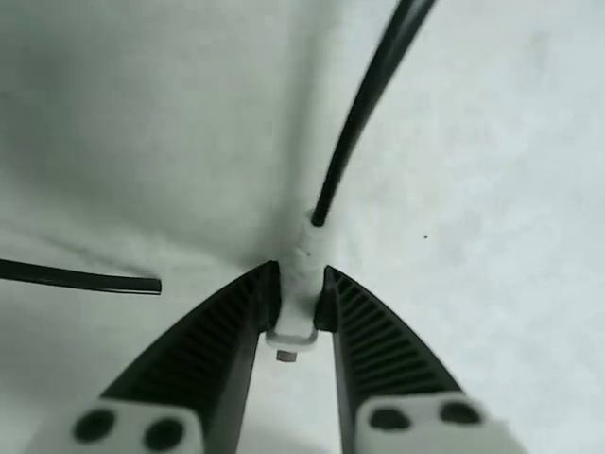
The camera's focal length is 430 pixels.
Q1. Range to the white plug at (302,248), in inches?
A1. Close to 4.6 inches.

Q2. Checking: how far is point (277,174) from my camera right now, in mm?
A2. Approximately 105 millimetres.

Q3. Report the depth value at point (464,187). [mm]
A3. Looks like 106 millimetres.

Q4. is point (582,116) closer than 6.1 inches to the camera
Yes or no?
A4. Yes

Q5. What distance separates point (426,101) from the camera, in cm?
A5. Depth: 9.2 centimetres.

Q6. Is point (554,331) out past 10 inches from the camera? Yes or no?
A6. No

